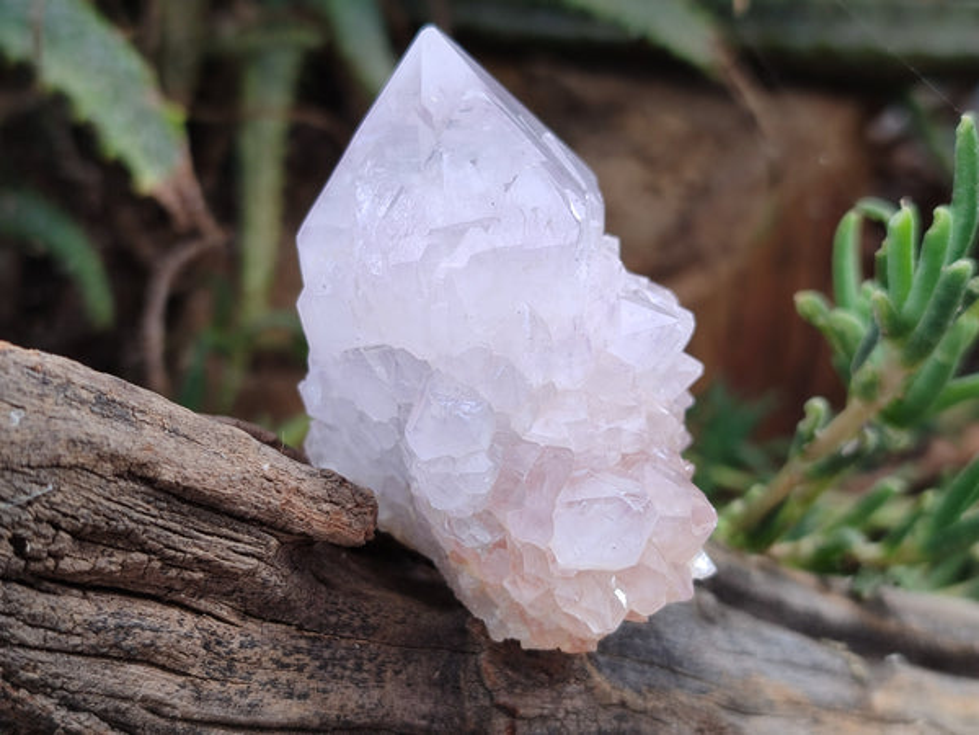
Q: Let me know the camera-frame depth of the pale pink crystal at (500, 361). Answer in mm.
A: 203 mm
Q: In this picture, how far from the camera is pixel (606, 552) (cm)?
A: 20 cm
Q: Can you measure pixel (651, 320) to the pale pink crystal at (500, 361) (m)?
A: 0.02 m
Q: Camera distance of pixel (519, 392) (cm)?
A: 20 cm
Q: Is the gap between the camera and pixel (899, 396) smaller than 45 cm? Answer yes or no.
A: yes
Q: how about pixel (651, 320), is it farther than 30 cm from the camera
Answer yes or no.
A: no
